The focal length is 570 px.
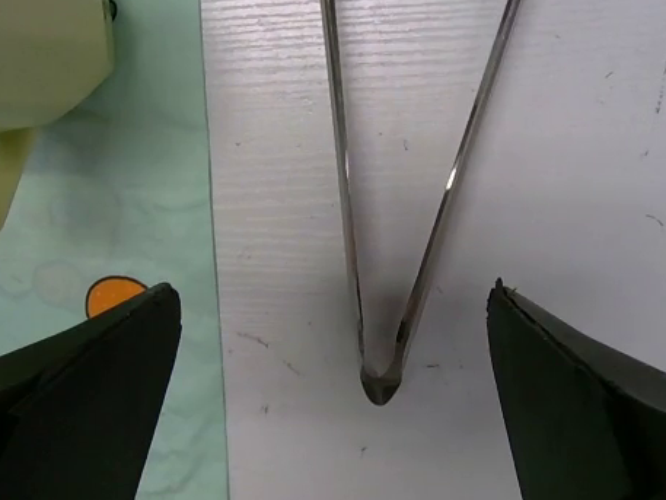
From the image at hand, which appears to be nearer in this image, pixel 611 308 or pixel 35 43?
pixel 35 43

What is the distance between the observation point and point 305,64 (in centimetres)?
23.9

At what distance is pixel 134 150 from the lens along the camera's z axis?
0.26 metres

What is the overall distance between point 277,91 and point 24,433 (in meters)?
0.19

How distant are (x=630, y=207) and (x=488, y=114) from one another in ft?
0.24

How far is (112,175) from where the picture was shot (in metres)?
0.26

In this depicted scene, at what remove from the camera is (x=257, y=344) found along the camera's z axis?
272mm

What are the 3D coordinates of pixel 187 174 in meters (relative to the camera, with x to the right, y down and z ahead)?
(-0.064, -0.034, 0.255)

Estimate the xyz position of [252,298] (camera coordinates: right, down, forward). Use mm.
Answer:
(-37, 22, 267)

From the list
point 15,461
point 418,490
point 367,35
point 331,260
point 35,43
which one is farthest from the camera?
point 418,490

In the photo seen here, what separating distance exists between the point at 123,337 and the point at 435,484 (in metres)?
0.21

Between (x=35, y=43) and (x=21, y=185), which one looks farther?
(x=21, y=185)

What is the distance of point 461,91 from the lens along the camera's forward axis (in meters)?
0.24

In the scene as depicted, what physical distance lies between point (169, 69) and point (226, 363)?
136 mm

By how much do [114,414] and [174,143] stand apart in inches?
6.44

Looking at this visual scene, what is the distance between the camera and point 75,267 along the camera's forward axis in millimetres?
270

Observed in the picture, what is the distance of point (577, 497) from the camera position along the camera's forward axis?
0.09 meters

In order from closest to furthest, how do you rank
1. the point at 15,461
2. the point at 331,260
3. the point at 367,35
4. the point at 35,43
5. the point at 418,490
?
the point at 15,461
the point at 35,43
the point at 367,35
the point at 331,260
the point at 418,490

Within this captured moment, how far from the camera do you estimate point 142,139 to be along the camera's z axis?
0.831 feet

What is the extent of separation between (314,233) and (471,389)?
0.342ft

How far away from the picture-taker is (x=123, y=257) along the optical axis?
0.27 m

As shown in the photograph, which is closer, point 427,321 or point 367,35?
point 367,35

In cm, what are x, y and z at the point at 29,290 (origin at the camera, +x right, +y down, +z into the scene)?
(-14.4, 1.9, 27.5)
